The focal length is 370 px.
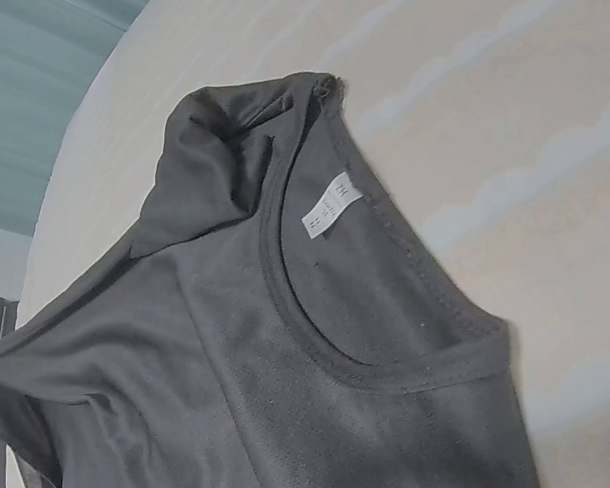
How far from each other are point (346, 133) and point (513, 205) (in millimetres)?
97

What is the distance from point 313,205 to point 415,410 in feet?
0.373

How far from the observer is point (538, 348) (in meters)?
0.103

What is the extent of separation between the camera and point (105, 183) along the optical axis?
516 mm

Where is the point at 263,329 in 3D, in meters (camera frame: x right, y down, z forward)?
(-0.021, 0.042, 0.180)

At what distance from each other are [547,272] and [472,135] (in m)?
0.067

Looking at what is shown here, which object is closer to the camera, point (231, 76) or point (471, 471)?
point (471, 471)

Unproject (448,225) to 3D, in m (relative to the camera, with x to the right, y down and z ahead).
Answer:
(0.056, -0.009, 0.142)

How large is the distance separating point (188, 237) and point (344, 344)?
150mm

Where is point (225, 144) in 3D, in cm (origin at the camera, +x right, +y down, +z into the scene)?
(-5.2, -6.7, 24.9)

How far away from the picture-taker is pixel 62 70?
1.464 metres

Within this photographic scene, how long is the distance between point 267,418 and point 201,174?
0.162 metres

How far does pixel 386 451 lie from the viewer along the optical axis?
0.117 m

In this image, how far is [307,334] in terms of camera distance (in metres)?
0.163

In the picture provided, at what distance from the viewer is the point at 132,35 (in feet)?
3.217

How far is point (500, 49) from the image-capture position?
15.5 cm

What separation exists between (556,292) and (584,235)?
0.86 inches

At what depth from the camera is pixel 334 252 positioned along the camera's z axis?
17.2 cm

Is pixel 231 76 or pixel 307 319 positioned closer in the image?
pixel 307 319

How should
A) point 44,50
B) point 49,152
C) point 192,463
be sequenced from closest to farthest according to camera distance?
point 192,463 < point 44,50 < point 49,152

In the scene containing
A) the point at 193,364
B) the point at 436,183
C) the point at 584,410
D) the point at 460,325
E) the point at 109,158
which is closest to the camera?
the point at 584,410

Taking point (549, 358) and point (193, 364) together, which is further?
point (193, 364)

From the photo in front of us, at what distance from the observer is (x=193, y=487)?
0.175 meters
